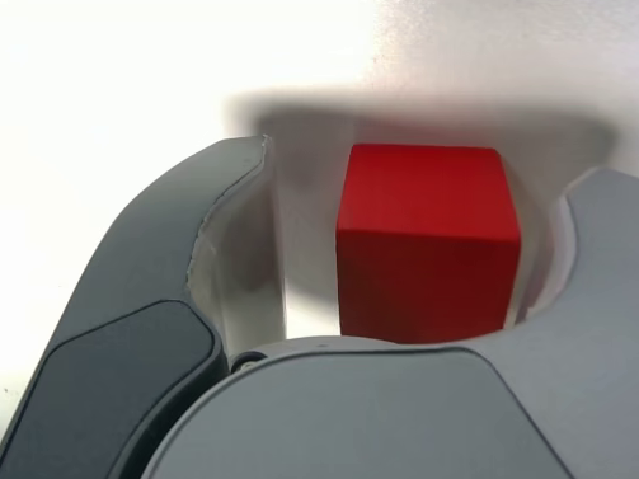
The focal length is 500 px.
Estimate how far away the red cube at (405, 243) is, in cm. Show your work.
True size ≈ 3.8 cm
Endpoints: (337, 243), (520, 243)
Size in pixels = 520 - 337 = 183 px
Distance = focal length × true size / size in pixels = 500 × 3.8 / 183 = 10.4 cm
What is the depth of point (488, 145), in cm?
13.4
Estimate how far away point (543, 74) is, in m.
0.120
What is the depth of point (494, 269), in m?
0.107
